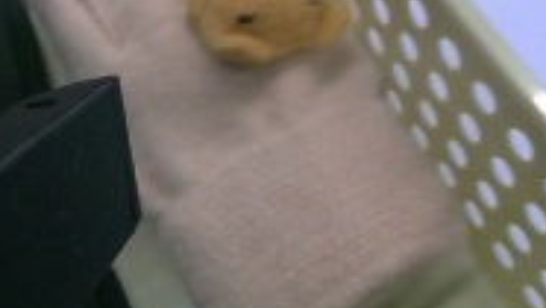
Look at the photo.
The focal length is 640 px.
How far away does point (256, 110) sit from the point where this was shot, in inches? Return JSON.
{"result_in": 7.3}
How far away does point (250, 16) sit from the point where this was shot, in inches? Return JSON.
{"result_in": 6.9}
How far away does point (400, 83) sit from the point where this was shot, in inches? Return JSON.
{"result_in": 7.6}
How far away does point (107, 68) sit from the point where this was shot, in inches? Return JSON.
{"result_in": 7.8}
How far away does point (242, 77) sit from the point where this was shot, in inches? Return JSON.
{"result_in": 7.3}
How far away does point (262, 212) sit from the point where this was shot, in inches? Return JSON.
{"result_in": 6.8}
